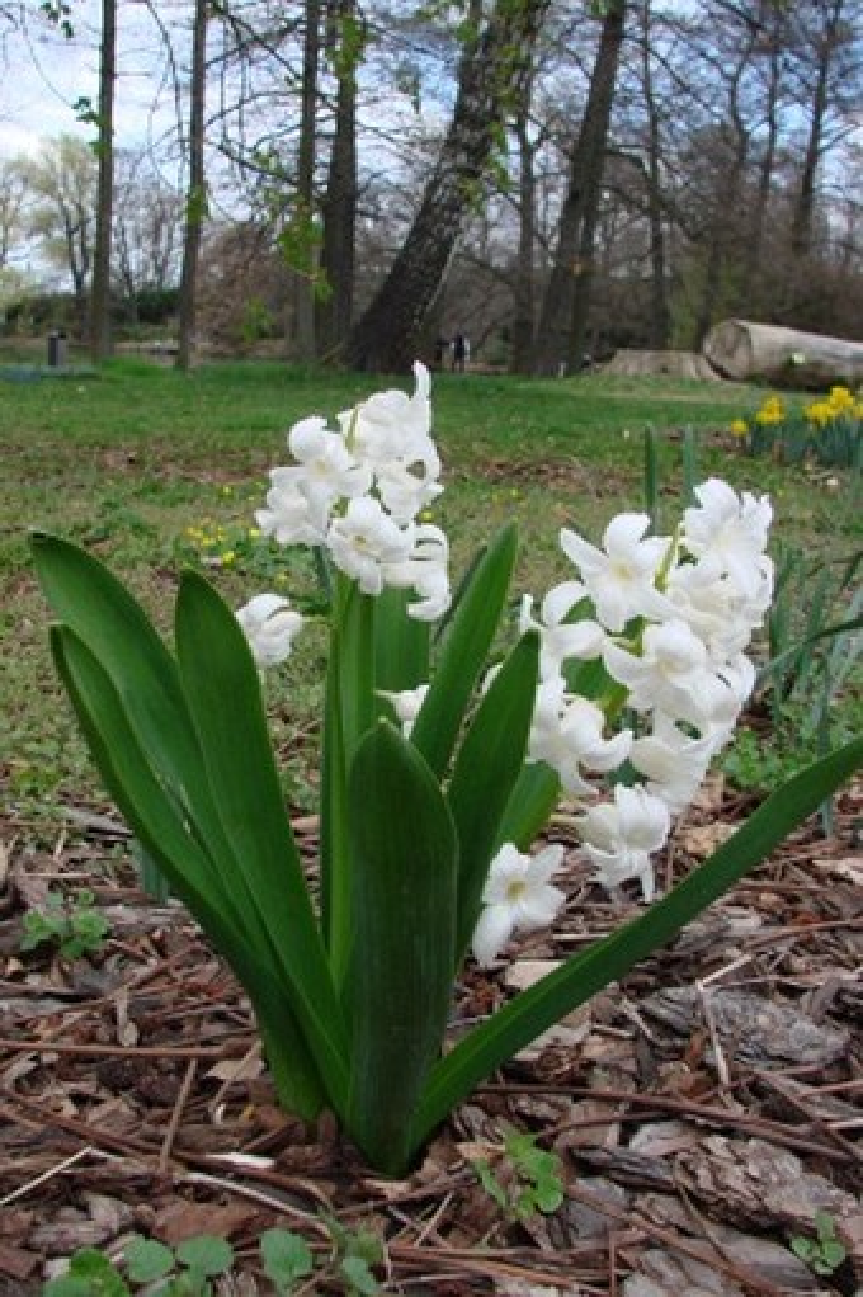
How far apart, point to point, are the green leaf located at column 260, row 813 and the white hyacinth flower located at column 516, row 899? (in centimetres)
9.6 cm

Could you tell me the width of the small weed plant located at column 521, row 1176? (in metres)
0.029 m

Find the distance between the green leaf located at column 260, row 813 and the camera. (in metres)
0.728 m

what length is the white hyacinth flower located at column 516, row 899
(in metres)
0.049 m

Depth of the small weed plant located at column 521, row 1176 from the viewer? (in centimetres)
73.7 cm

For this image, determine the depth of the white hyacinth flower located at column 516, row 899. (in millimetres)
724 mm

